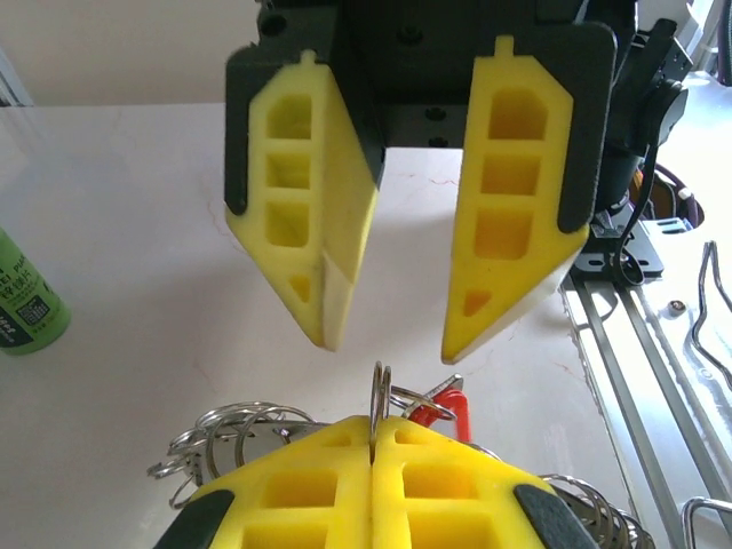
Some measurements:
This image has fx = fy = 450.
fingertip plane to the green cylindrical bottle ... 19.6 centimetres
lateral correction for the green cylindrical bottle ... Left
